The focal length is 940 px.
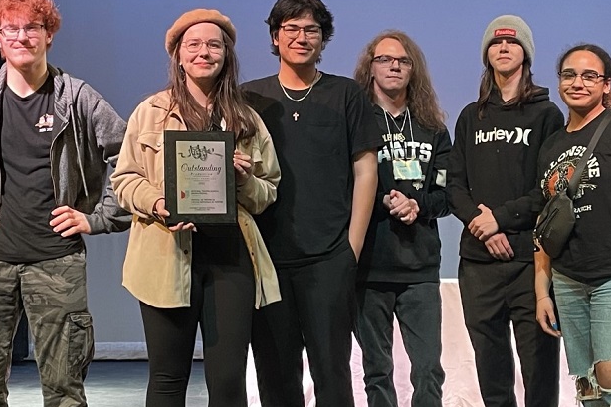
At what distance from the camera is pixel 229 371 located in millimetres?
2435

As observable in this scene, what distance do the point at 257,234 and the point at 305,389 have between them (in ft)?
5.52

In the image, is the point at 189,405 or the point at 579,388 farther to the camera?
the point at 189,405

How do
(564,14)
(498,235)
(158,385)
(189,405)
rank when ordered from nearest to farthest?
(158,385) → (498,235) → (189,405) → (564,14)

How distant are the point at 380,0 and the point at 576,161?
347 cm

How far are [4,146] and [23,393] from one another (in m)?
2.89

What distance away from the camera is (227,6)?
6129 millimetres

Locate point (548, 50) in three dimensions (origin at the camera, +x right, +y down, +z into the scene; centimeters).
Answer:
(149, -94, 577)

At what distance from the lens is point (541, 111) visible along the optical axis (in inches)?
117

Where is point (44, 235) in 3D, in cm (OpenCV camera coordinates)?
(-74, 9, 266)

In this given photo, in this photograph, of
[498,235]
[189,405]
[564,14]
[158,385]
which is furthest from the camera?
[564,14]

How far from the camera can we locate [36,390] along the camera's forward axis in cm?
533

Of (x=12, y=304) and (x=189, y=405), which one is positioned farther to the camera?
(x=189, y=405)

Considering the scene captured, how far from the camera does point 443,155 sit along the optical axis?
3132mm

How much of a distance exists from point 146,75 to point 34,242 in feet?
12.5

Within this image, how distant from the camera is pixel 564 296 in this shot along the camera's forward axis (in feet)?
8.94

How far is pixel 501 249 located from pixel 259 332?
81cm

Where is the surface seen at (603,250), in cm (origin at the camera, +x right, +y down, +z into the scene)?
(83, 13, 264)

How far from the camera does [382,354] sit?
119 inches

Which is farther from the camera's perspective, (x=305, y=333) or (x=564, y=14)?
(x=564, y=14)

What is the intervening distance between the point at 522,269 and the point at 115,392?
3034 millimetres

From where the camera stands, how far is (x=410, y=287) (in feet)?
9.84

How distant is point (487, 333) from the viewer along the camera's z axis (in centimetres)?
299
